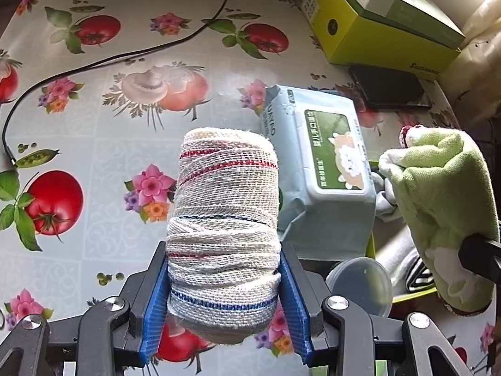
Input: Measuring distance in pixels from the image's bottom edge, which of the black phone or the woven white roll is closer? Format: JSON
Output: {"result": "the woven white roll"}
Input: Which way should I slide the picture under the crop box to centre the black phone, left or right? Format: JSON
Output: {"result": "left"}
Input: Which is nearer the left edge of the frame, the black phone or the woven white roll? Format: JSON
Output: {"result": "the woven white roll"}
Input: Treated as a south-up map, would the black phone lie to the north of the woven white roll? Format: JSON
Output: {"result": "no"}
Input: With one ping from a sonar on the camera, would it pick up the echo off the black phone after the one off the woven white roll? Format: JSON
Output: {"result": "yes"}
